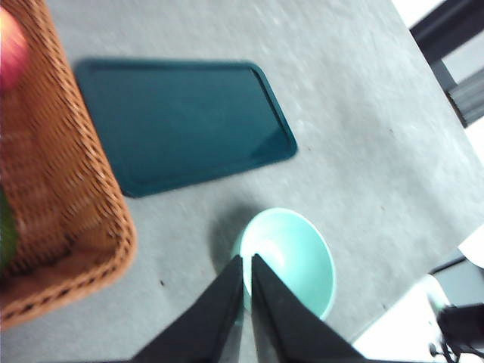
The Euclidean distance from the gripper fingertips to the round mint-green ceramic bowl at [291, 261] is 0.29 m.
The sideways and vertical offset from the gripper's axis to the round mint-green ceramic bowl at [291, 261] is 0.05 m right and 0.16 m down.
